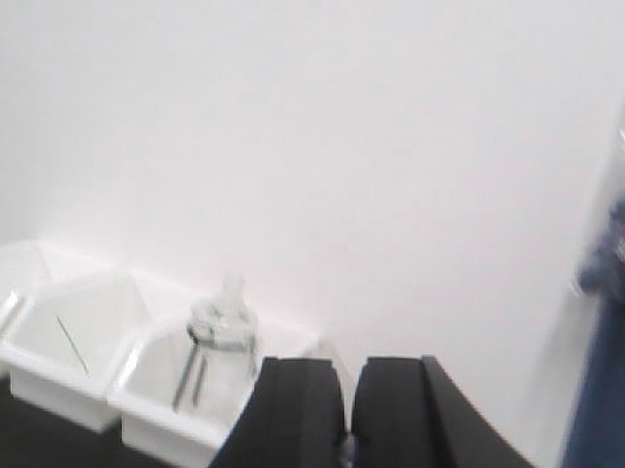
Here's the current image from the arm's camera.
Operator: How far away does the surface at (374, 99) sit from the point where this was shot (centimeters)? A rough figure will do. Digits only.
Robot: 80
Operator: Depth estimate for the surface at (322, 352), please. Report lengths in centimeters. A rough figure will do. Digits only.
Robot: 86
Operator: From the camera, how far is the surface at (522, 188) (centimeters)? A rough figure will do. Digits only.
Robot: 75
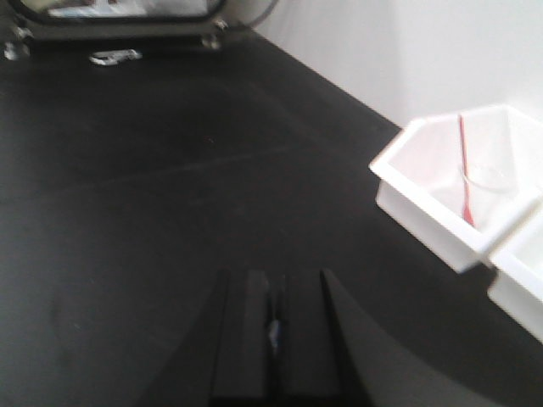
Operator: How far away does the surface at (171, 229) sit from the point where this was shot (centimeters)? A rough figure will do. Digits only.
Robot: 47
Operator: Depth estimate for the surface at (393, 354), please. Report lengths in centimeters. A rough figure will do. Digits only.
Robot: 8
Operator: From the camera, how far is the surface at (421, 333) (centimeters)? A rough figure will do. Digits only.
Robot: 41
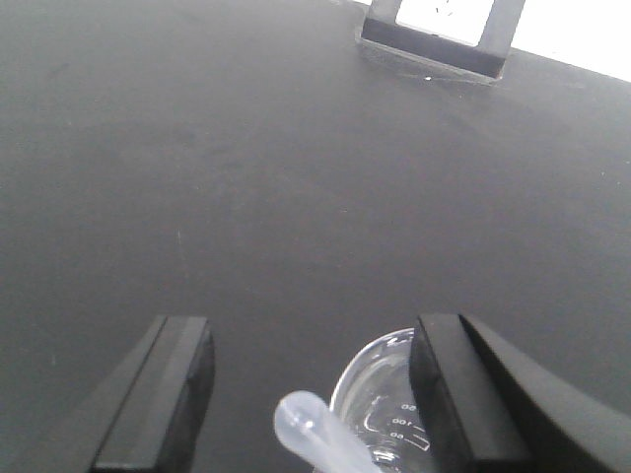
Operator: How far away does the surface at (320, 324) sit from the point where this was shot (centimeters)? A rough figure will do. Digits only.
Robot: 26
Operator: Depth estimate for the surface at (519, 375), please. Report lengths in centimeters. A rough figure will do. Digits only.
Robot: 8
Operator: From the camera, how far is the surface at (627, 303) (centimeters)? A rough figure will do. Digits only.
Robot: 31
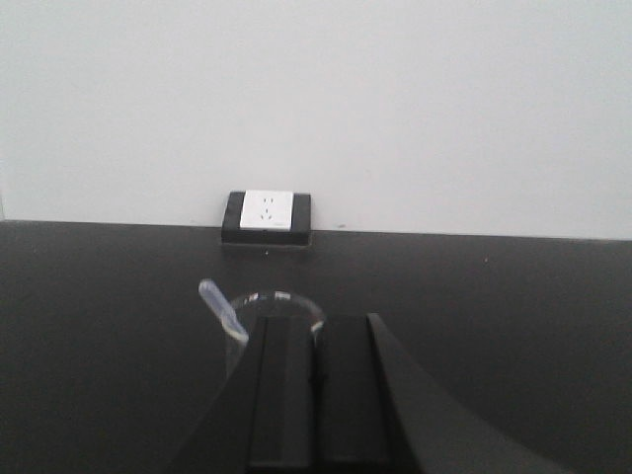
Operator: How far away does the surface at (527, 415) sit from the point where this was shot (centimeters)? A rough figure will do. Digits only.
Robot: 41
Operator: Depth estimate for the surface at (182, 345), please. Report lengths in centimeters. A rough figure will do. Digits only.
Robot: 51
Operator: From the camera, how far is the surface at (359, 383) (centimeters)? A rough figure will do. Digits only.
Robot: 9
